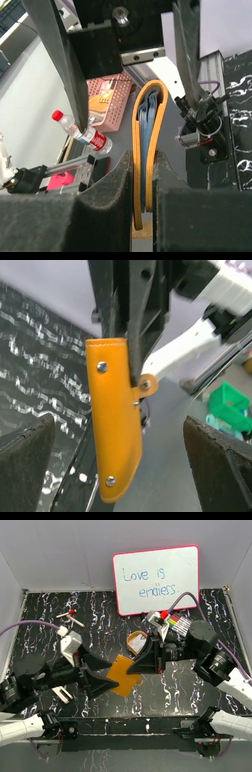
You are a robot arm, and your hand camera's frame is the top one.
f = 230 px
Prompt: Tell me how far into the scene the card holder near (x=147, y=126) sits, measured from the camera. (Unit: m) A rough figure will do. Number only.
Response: 0.12

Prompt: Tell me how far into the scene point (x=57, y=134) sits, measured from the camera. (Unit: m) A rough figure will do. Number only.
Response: 2.51

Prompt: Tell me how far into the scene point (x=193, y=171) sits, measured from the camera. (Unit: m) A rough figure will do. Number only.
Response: 0.55

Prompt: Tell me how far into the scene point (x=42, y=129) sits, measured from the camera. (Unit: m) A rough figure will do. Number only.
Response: 2.42

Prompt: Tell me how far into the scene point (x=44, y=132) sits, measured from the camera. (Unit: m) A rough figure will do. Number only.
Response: 2.43

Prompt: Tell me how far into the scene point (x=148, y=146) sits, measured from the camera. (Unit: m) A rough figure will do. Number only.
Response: 0.12

